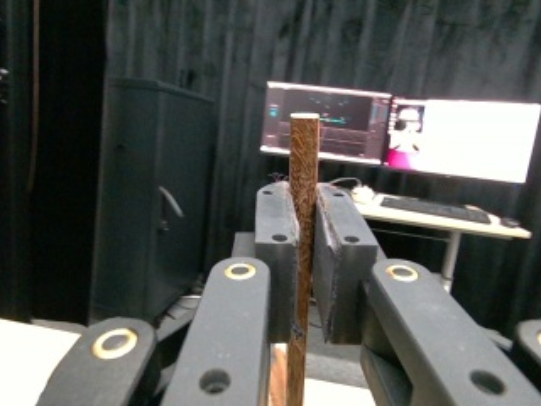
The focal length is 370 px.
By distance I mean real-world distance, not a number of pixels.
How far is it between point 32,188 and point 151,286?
0.63 metres

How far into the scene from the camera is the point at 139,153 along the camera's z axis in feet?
5.03

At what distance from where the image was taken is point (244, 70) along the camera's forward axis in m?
2.08

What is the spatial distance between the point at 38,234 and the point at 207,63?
4.179ft

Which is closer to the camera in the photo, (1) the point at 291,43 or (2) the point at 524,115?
(2) the point at 524,115

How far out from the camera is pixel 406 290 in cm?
6.8

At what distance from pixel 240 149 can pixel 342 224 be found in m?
2.10

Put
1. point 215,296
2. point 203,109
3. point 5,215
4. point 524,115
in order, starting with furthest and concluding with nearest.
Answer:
point 203,109 > point 524,115 > point 5,215 > point 215,296

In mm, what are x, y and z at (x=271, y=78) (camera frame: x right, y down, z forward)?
(5, -700, 2066)

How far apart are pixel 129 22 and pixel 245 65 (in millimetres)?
748

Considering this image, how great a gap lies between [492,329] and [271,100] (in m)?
1.75

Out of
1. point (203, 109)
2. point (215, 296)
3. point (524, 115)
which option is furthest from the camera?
point (203, 109)

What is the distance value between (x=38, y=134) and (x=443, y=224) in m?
1.56

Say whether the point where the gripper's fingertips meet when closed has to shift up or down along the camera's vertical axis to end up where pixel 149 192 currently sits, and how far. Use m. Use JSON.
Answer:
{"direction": "up", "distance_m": 0.055}

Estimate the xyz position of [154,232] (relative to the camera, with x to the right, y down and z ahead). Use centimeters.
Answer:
(-50.2, 12.8, 158.8)

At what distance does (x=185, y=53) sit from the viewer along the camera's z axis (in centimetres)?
212.2

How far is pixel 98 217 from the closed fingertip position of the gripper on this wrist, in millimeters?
1503

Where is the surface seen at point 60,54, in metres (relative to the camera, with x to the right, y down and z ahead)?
(-0.752, -0.529, 1.299)

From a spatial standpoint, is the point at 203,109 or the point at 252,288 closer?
the point at 252,288

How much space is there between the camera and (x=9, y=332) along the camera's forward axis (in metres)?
0.61

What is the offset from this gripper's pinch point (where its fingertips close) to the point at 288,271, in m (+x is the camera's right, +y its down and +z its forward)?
(-0.005, 0.006, -0.032)

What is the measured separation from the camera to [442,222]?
137.8 centimetres

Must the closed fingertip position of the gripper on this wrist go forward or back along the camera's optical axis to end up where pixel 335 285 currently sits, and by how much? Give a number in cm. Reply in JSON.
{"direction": "back", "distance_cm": 3.2}

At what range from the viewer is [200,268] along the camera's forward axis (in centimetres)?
225.6

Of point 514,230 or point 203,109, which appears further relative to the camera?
point 203,109

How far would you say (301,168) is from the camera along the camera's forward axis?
98mm

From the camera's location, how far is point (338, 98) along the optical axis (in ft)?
5.90
